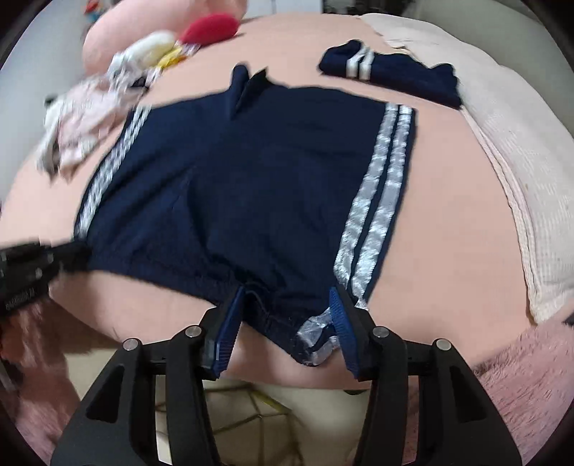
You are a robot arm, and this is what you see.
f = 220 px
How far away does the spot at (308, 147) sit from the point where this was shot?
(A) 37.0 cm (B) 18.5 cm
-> B
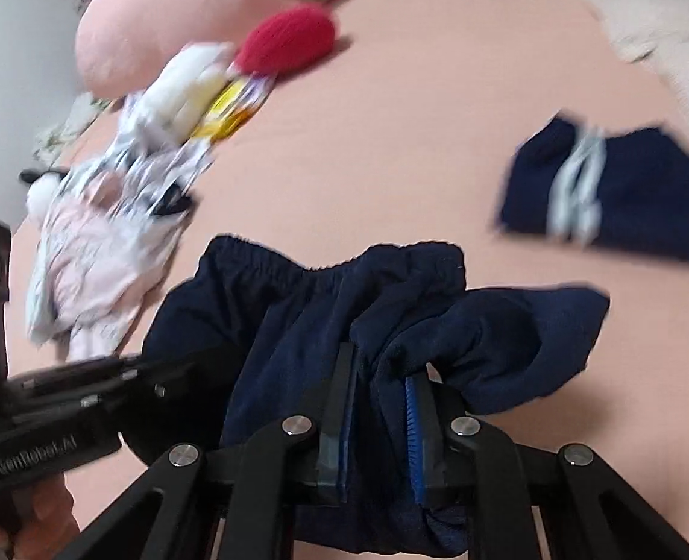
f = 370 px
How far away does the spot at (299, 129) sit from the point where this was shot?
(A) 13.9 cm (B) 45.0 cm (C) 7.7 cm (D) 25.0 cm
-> B
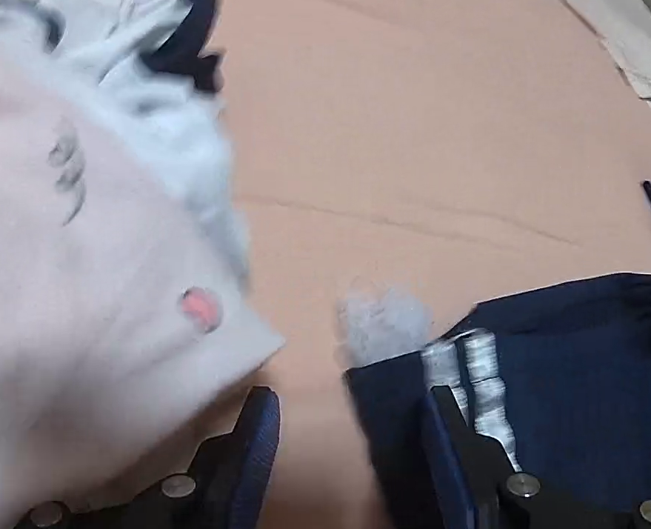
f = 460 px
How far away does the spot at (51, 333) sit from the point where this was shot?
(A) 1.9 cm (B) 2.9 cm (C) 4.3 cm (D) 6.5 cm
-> D
